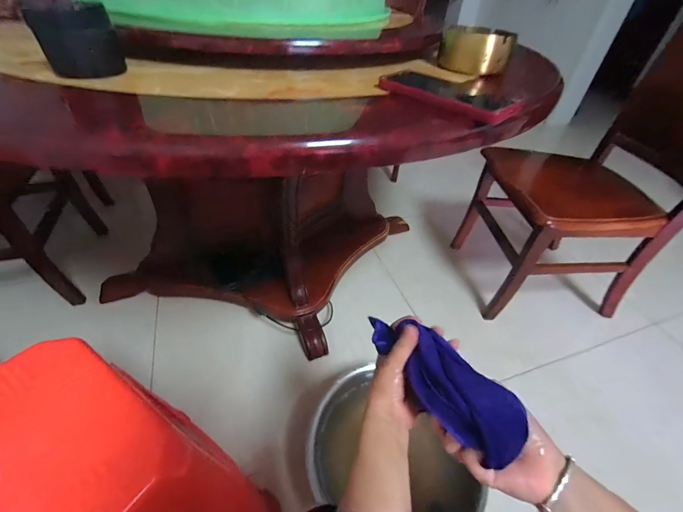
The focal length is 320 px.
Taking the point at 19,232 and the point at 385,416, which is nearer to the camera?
the point at 385,416

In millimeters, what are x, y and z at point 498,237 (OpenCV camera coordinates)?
(506, -60, 1022)

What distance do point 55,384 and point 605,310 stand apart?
1.389m

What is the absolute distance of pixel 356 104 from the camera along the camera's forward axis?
0.382 meters

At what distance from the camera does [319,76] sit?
0.430 metres

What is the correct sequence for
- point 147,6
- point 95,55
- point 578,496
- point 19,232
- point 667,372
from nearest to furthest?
point 578,496
point 95,55
point 147,6
point 19,232
point 667,372

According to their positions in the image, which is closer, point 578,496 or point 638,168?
point 578,496

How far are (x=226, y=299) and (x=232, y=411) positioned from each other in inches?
12.90

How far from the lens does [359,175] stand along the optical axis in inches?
43.02

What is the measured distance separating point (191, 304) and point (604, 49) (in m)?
2.811

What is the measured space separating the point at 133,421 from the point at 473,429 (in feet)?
1.293

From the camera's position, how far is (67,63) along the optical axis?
368 mm

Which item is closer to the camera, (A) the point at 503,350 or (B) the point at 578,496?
(B) the point at 578,496

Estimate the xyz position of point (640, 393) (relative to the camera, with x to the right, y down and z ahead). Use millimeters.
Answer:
(907, 418, 961)

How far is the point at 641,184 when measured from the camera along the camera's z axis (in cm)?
94.7

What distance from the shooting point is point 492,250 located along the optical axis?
1090mm

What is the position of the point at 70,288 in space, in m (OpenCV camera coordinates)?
(-0.816, 0.098, 0.954)

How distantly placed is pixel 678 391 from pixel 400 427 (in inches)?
44.67

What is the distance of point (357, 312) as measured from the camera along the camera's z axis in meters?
1.125

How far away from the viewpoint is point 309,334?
0.906 m

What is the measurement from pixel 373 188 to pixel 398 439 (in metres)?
1.319

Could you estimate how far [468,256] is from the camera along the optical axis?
1201 millimetres

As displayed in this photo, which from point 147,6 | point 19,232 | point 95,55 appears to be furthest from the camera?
point 19,232
